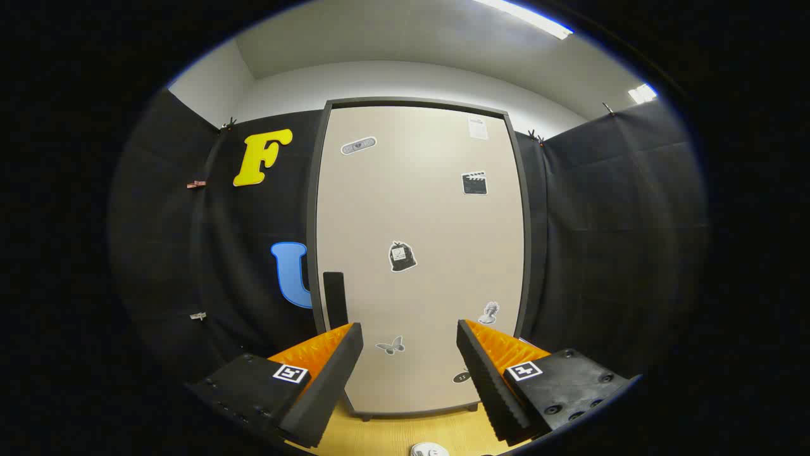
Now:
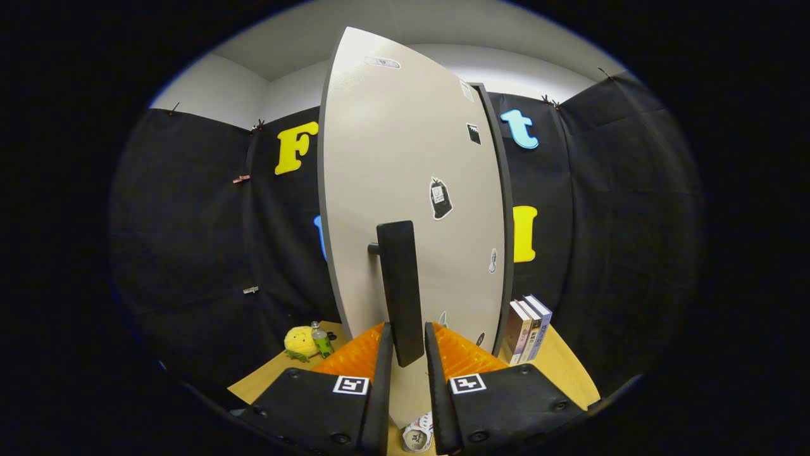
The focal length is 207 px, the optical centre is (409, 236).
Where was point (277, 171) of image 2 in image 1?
[236, 182]
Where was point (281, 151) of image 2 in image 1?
[246, 158]
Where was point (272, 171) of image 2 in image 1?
[230, 181]
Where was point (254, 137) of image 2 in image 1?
[220, 137]
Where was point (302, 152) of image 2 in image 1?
[268, 163]
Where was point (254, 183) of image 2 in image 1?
[209, 192]
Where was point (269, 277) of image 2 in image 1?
[217, 304]
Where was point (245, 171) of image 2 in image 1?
[201, 175]
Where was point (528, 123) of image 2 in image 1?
hidden
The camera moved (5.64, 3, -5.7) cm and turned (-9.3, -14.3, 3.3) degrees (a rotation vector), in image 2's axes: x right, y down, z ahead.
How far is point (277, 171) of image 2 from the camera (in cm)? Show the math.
Same point in image 1: (236, 182)
Lens distortion: too large to triangulate
Depth by eye ~ 82.5 cm
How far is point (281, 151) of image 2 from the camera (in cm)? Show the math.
Same point in image 1: (246, 158)
Lens distortion: too large to triangulate
Depth by eye ~ 81.5 cm
